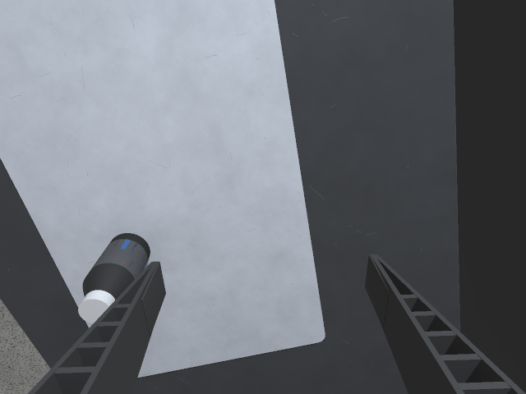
The gap between the jaw tips and the bottle is about 0.25 m.
The along-axis distance from the fingertips to the point at (368, 125) works out to 0.26 m.
The separation between the fingertips and the point at (77, 240) measures 0.35 m.
For the fingertips to be even with the point at (430, 154), the arm must advance 0.26 m.
To grasp the point at (368, 125), the jaws have to slide right.
Measured against the claw, the point at (430, 154) lies right.
